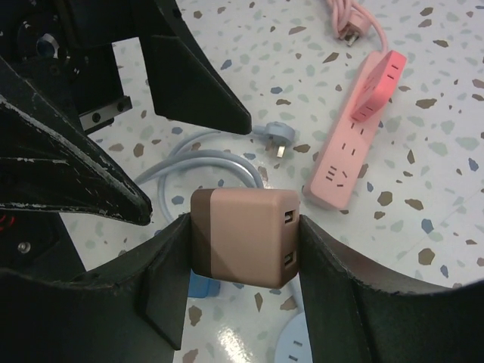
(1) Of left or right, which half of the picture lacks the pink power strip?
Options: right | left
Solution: left
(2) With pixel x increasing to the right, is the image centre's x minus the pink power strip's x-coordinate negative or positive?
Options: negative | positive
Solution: negative
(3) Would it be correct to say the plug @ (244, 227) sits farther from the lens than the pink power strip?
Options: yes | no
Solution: no
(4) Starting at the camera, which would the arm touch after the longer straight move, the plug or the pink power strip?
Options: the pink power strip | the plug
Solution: the pink power strip
